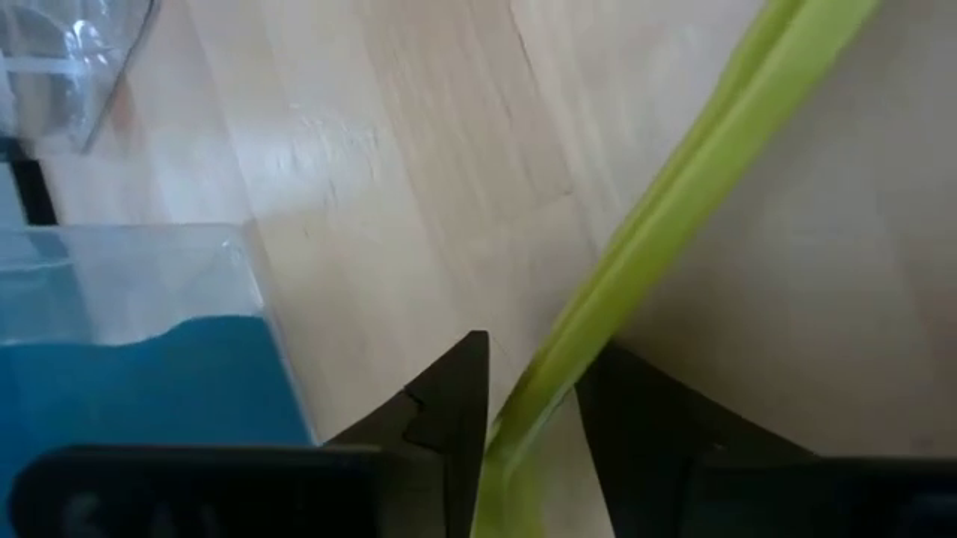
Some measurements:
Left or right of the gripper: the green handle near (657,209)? right
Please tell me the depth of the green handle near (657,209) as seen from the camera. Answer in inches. 3.3
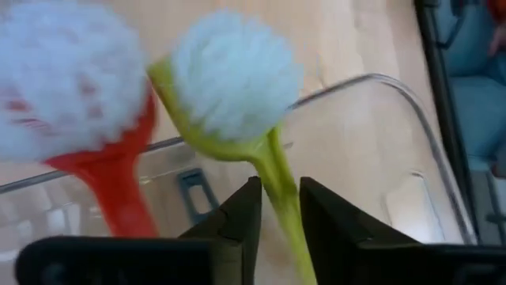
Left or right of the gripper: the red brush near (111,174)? left
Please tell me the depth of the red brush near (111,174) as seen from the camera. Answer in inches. 3.2
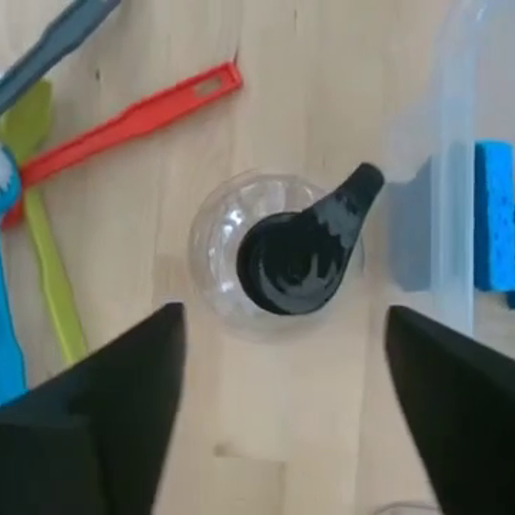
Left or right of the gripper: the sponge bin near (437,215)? right
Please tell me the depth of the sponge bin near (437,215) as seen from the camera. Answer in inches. 6.3
